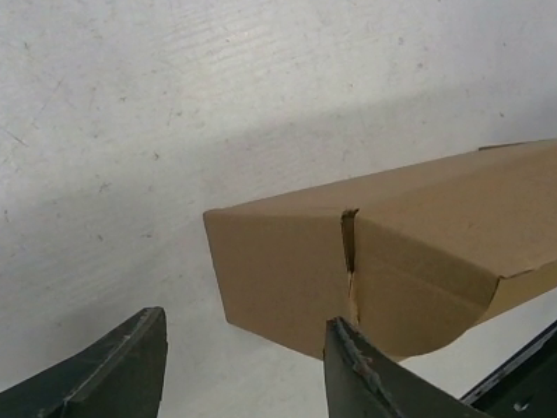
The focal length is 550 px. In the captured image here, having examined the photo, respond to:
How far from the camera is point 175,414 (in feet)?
0.736

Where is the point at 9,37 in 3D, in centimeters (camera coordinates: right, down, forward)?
(-9.3, -5.9, 19.2)

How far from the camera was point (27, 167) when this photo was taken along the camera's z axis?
0.195 metres

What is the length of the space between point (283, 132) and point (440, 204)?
0.341 feet

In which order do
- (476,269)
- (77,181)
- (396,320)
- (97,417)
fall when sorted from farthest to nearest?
(77,181)
(396,320)
(476,269)
(97,417)

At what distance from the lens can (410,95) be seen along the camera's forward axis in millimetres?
294

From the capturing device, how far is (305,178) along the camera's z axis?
0.259 metres

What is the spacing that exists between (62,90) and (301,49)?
0.357ft

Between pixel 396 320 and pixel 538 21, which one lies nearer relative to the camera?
pixel 396 320

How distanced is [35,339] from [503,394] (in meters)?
0.288

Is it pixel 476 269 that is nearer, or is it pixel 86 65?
pixel 476 269

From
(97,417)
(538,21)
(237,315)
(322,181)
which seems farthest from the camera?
(538,21)

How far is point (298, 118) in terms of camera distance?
25.7 cm

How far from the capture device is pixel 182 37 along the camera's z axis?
227mm

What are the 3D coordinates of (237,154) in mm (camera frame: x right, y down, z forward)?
(-18, -23, 240)

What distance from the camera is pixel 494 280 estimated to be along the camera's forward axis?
0.428 feet

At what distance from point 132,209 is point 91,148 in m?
0.027

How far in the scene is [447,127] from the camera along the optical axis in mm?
310

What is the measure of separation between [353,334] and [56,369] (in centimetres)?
6.3

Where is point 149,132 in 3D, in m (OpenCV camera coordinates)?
(-0.051, -0.030, 0.219)

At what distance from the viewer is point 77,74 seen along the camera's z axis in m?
0.204

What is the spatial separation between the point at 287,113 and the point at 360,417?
7.13 inches
